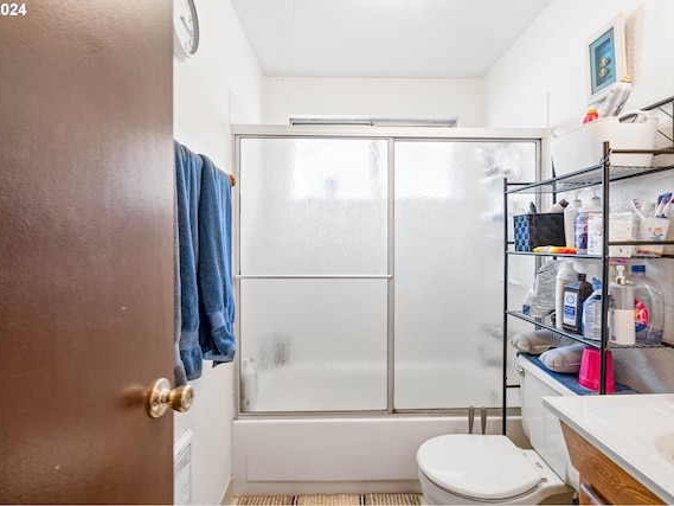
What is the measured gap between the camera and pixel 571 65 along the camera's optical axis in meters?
1.55

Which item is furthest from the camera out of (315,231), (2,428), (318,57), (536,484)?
(318,57)

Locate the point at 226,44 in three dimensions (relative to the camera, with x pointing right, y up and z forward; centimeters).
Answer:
(-50, 95, 170)

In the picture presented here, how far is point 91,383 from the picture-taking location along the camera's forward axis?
0.50 metres

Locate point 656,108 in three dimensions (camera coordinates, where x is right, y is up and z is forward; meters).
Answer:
(1.00, 0.45, 1.11)

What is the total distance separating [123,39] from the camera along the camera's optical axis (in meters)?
0.57

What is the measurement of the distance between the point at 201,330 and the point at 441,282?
115cm

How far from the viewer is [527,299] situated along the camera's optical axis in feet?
4.87

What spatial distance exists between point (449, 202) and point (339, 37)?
3.68 feet

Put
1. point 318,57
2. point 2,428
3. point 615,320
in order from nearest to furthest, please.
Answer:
point 2,428 → point 615,320 → point 318,57

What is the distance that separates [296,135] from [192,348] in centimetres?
114

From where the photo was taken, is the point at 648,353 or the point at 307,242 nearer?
the point at 648,353

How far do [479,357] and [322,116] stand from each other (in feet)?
6.11

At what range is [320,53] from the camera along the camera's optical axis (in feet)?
7.38

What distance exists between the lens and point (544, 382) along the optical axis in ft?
4.42

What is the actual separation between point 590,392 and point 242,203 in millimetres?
1589

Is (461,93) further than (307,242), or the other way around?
(461,93)

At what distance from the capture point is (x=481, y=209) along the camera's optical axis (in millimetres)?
1808

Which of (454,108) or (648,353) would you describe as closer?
(648,353)

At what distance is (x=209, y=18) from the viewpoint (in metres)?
1.47

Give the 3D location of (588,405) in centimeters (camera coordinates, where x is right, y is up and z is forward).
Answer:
(59, -36, 84)

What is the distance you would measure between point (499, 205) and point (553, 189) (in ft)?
0.88

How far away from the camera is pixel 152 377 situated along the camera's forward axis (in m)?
0.64
